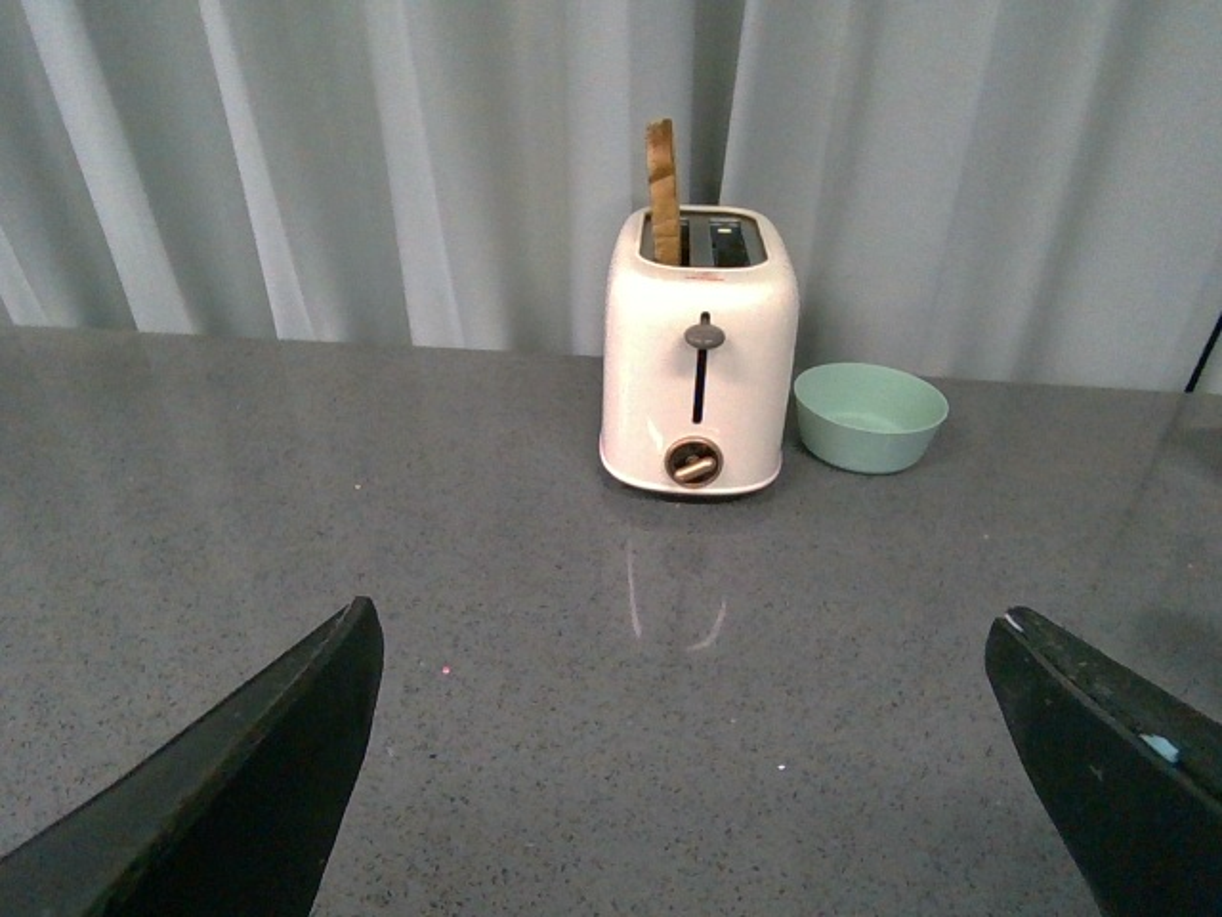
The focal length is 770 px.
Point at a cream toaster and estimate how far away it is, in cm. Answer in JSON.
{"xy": [697, 348], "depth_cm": 46.9}
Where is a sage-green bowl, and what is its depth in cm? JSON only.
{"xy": [871, 402], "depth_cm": 66.7}
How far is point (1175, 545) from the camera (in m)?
0.524
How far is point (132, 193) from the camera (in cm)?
73.1
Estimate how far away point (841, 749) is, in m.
0.376
